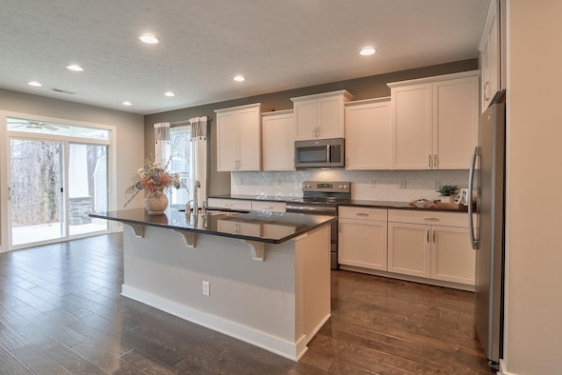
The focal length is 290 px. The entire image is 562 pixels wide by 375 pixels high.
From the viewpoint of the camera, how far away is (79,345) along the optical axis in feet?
7.27

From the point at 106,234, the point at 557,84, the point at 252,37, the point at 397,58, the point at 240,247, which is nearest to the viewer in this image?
the point at 557,84

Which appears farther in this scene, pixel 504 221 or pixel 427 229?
pixel 427 229

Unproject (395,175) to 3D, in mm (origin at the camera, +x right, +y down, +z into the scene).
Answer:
(1599, -169, 4196)

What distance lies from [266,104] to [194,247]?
3.30 meters

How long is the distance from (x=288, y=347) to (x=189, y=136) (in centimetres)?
512

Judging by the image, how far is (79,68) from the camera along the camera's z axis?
380 centimetres

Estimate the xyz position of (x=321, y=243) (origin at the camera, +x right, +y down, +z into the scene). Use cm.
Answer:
(35, 48, 254)

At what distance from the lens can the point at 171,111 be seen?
6415mm

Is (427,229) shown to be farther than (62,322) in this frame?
Yes

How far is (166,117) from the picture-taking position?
6.50 m

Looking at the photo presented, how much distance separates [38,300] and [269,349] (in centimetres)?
255

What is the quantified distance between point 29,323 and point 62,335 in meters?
0.48

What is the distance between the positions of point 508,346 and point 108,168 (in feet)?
22.8

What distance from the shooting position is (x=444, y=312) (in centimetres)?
285

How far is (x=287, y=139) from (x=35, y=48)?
3318 millimetres

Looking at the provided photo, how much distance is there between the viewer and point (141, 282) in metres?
3.01

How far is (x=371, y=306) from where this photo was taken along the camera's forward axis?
116 inches

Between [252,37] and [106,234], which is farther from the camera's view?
[106,234]

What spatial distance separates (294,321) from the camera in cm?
211

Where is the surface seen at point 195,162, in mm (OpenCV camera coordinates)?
(-1744, -514, 5926)

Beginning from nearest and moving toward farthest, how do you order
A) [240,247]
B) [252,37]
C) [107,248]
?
1. [240,247]
2. [252,37]
3. [107,248]

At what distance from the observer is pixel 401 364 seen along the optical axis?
6.77 ft
